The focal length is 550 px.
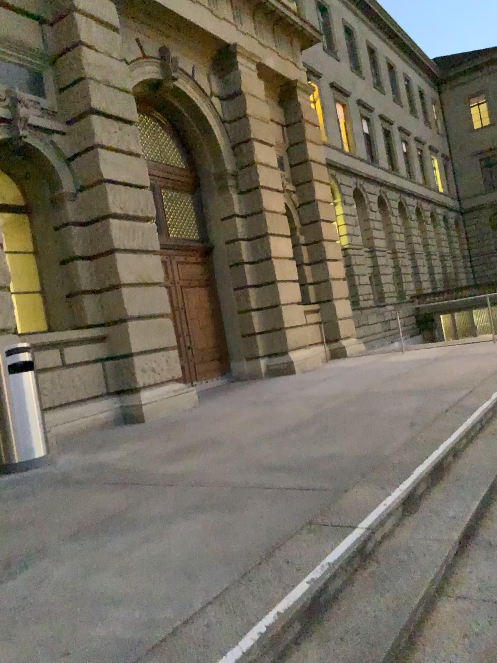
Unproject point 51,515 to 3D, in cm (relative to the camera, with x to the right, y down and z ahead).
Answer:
(-130, 127, 367)

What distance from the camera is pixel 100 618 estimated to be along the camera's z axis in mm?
2141

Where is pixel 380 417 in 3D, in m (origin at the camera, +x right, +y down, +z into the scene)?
(1.19, 0.82, 4.91)

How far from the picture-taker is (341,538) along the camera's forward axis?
8.32 ft

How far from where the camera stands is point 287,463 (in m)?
4.04

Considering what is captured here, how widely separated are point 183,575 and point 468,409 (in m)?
3.22

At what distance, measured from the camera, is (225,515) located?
10.3ft

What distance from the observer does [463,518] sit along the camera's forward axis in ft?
9.65

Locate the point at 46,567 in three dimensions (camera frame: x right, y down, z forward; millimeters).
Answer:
(-999, 1209, 2744)

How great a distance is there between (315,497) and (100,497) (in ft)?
5.39

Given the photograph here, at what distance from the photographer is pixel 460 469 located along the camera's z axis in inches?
146

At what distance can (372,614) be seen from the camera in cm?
213

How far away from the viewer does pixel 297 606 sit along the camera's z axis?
205 cm

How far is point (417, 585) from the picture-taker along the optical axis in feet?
7.53
